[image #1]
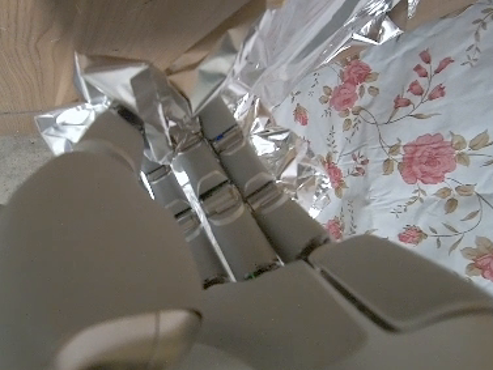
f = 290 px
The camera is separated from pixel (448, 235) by 0.592 metres.
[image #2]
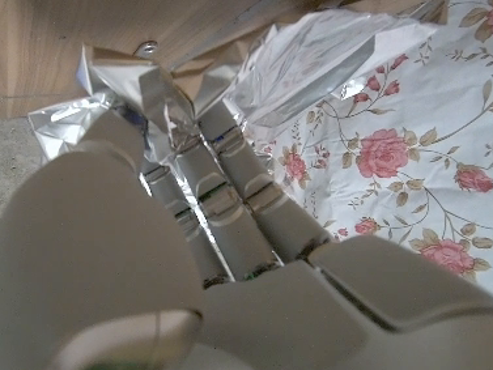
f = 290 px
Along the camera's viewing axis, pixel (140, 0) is 0.277 metres out.
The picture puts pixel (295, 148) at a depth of 0.743 metres.
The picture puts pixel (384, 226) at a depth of 0.615 metres.
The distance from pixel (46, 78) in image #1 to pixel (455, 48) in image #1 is 0.606 metres.
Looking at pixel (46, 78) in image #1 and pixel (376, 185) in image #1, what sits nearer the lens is pixel (46, 78) in image #1.
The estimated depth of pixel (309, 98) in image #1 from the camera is 0.767 metres.
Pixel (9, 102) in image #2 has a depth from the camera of 0.484 metres.
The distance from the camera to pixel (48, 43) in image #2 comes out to 0.304 metres.
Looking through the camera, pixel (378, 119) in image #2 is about 0.592 metres away.
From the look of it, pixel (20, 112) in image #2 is 0.571 metres from the camera.
